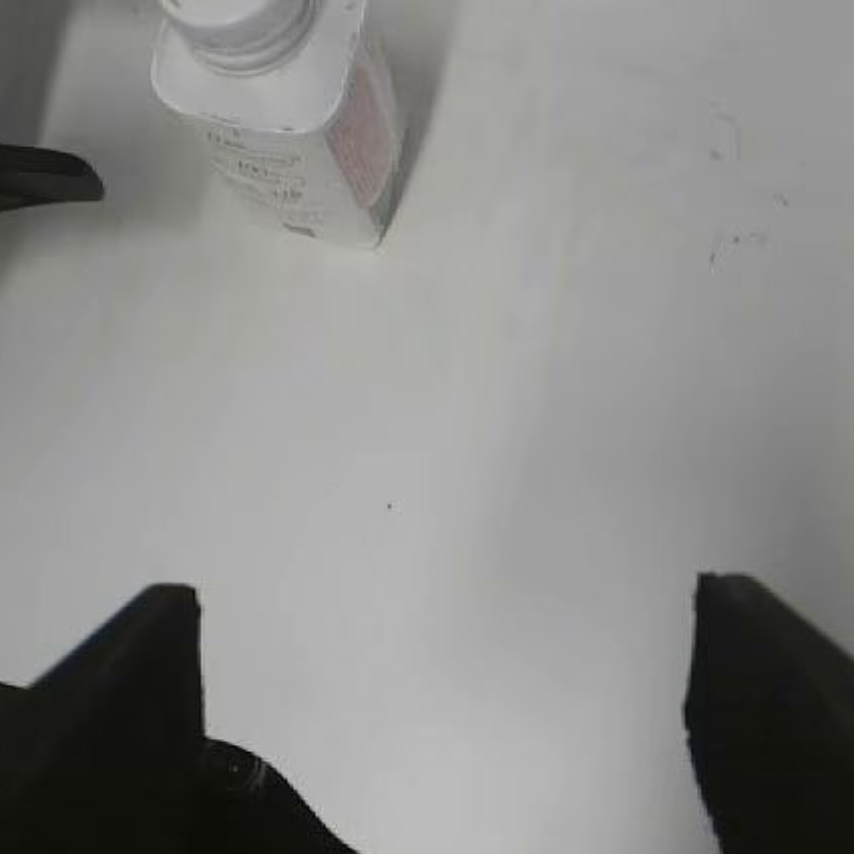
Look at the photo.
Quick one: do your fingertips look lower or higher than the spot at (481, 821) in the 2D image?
higher

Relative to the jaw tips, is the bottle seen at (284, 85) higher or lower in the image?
higher

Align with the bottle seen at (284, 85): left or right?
left

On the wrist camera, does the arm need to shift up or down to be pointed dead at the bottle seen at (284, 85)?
up

